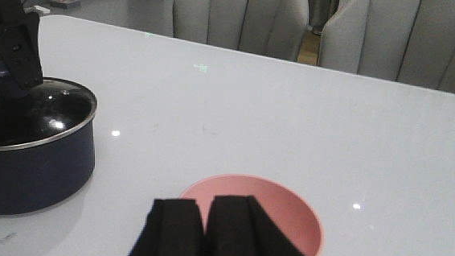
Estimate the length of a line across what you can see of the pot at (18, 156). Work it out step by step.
Actual span ~ 12.1 cm
Opposite edges: (18, 100), (18, 213)
Apparent span = 213 - 100 = 113 px
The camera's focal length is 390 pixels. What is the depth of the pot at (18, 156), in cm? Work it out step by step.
Distance = focal length * actual span / apparent span = 390 * 12.1 / 113 = 41.8 cm
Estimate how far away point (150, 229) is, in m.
0.094
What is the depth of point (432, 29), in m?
1.147
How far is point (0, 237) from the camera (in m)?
0.399
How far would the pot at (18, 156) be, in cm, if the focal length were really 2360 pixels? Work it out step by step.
Distance = focal length * actual span / apparent span = 2360 * 12.1 / 113 = 252.7 cm
